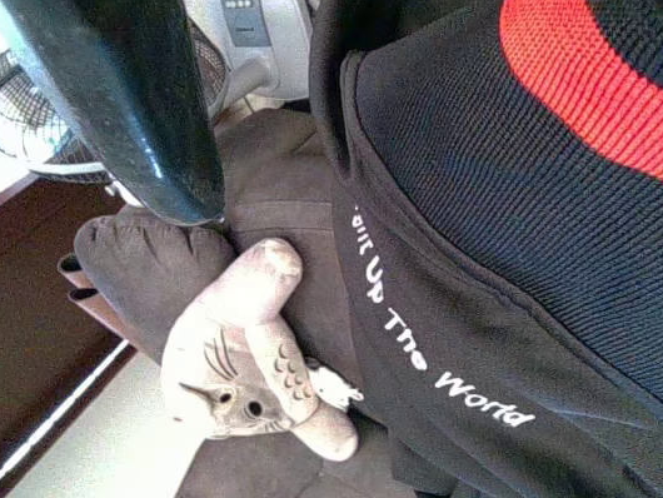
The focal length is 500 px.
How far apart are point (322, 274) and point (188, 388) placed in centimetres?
23.5

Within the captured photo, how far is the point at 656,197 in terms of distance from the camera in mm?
75

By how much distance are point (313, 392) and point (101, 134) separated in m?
0.734

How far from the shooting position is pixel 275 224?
0.651 metres

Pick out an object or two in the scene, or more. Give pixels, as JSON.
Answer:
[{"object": "lettered black cloth", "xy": [518, 324]}]

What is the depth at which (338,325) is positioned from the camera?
0.651 m

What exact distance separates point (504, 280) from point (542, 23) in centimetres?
4.9

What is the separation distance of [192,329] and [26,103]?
35.0 cm

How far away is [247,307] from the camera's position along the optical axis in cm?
63.2

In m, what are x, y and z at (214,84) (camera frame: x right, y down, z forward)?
(-0.156, -0.220, 0.669)

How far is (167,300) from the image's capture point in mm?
680

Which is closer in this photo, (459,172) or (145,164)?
(145,164)

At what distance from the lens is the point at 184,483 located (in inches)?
34.03

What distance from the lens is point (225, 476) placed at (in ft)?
2.729

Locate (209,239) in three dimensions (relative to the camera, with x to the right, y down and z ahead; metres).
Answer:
(-0.163, -0.013, 0.671)

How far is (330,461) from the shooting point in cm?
78.5

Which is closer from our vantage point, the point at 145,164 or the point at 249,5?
the point at 145,164

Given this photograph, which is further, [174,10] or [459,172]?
[459,172]
